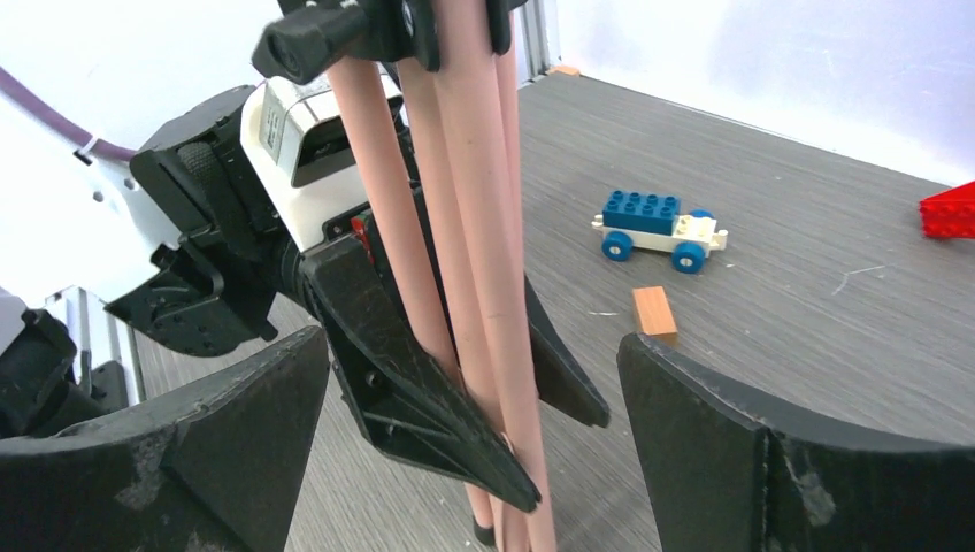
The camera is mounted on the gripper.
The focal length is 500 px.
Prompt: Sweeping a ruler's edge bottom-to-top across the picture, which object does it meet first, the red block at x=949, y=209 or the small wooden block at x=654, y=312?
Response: the small wooden block

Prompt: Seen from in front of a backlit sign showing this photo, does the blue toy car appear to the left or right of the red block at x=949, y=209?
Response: left

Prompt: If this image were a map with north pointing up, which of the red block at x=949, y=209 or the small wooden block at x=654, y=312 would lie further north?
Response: the red block

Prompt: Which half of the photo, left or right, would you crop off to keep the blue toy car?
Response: left

